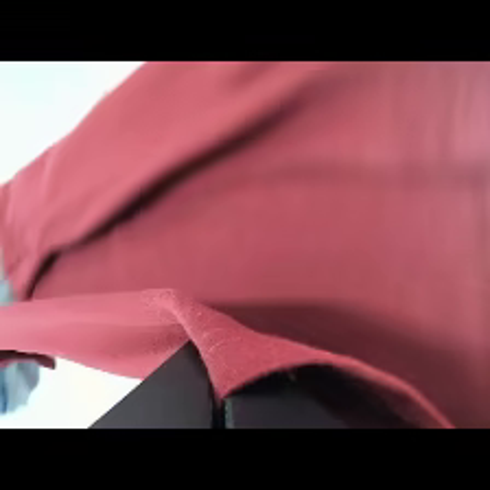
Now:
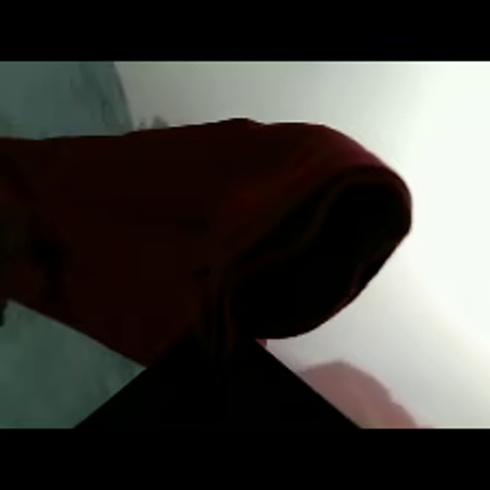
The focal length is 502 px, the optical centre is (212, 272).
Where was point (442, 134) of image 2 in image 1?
out of view
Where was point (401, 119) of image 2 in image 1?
out of view
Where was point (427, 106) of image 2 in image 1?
out of view
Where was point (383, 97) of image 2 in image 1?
out of view
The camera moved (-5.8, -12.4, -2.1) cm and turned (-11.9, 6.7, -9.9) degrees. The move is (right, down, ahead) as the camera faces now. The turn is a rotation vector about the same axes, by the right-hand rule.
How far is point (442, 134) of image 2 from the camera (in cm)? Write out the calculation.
In image 1: out of view, so can't triangulate
Estimated depth ≈ 26.1 cm
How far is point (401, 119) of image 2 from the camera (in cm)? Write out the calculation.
In image 1: out of view, so can't triangulate
Estimated depth ≈ 27.7 cm
